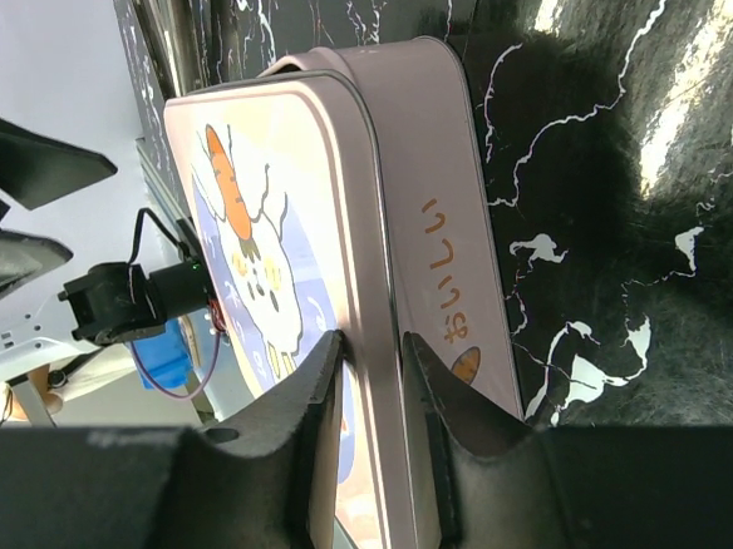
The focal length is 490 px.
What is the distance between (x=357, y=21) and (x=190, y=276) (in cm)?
44.4

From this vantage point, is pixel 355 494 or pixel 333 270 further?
pixel 355 494

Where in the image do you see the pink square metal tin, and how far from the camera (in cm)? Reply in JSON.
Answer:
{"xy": [456, 197], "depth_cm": 16.2}

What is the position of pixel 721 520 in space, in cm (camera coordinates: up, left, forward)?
(-1.5, -2.2, 2.9)

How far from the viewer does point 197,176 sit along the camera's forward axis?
0.245m

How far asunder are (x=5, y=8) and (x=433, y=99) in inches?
27.04

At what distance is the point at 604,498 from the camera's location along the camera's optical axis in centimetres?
3.0

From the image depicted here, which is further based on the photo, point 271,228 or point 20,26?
point 20,26

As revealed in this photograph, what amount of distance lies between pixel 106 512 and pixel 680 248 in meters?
0.138

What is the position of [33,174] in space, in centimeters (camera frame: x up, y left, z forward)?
(5.6, 18.8, 28.0)

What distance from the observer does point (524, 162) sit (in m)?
0.160

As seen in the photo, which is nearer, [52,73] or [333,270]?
[333,270]

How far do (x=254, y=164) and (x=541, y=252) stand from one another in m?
0.102

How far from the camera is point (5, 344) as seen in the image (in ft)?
1.649

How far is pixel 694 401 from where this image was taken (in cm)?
13.5

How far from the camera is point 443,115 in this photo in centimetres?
15.6

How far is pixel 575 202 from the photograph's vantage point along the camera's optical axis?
5.82 inches

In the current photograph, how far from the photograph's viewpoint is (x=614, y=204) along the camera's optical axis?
0.137 meters
